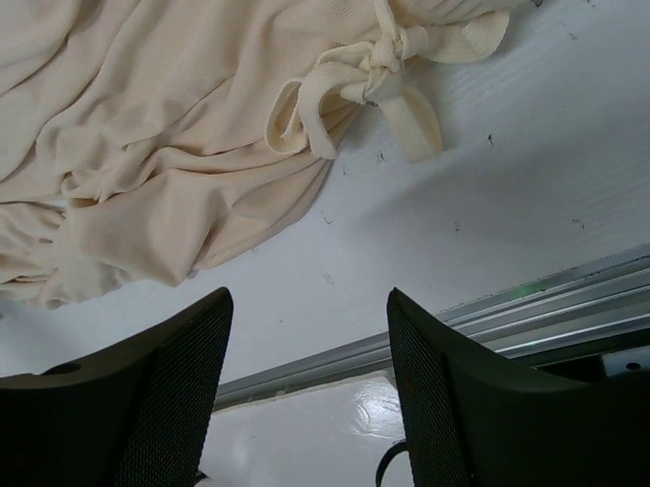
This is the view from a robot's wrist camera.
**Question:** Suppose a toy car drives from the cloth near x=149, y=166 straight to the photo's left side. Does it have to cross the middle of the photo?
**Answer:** no

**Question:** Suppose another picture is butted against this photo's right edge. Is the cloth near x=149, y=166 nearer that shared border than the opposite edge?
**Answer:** no

